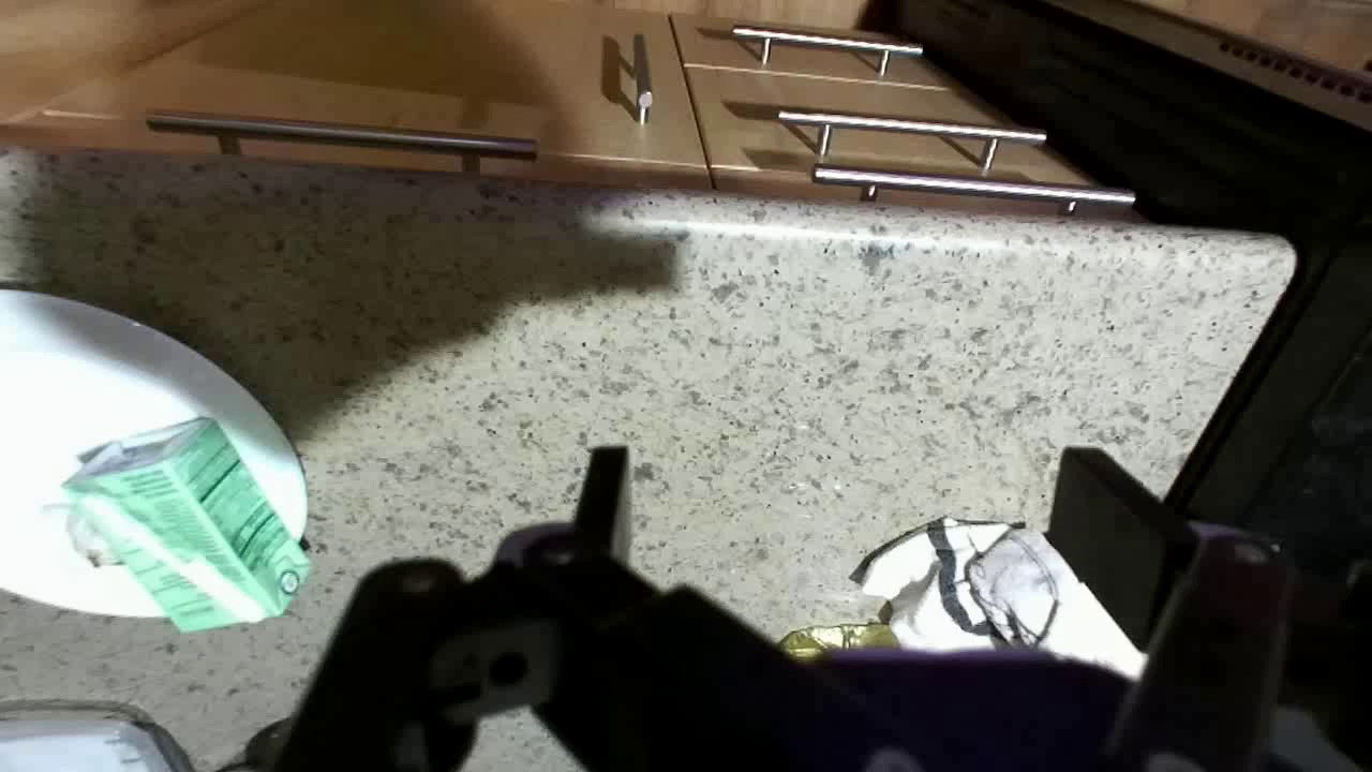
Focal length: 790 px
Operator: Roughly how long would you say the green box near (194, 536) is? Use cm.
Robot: 11.6 centimetres
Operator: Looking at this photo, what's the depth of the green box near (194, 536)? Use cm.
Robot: 40.1 centimetres
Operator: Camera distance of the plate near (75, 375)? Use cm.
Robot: 39.8 centimetres
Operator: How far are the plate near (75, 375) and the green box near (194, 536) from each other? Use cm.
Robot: 10.1 centimetres
